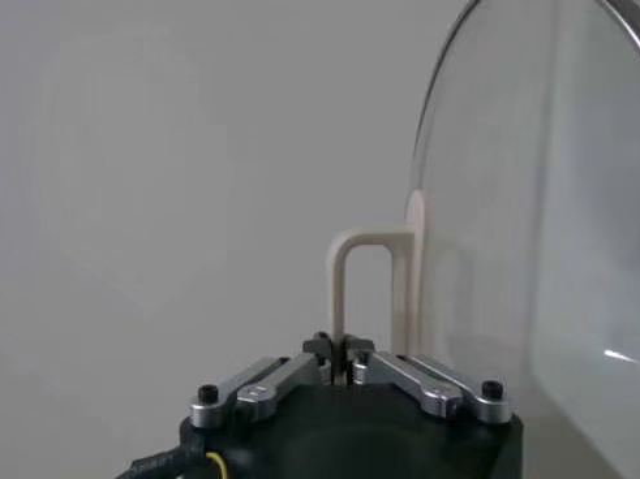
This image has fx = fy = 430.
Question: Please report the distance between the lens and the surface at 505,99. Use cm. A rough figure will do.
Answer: Depth: 50 cm.

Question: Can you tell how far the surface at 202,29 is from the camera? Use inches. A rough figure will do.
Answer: I'd estimate 20 in.

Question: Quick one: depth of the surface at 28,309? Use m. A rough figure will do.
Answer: Looks like 0.57 m.

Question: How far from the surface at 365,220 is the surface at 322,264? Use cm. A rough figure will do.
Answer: 8 cm or so.

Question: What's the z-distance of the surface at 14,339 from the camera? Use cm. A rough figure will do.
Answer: 58 cm, roughly.

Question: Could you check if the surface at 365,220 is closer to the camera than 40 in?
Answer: Yes.

